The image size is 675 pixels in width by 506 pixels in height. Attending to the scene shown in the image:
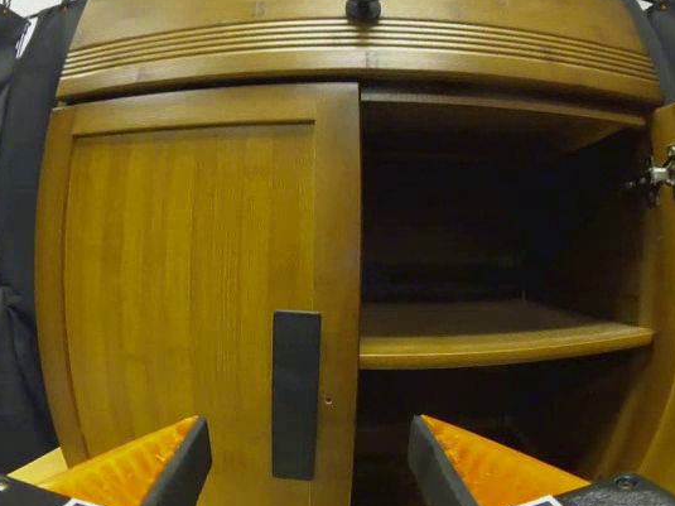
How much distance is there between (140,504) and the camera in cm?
7.6

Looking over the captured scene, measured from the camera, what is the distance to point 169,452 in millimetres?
109

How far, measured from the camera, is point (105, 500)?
0.239 feet

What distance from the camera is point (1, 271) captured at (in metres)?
0.827

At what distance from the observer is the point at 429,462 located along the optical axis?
0.400 feet

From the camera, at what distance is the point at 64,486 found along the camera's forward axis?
0.239 feet

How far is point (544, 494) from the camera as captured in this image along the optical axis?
82mm

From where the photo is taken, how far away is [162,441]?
0.378ft

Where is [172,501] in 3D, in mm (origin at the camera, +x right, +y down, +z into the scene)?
(-46, 84, 90)

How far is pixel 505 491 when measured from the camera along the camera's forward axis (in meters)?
0.088
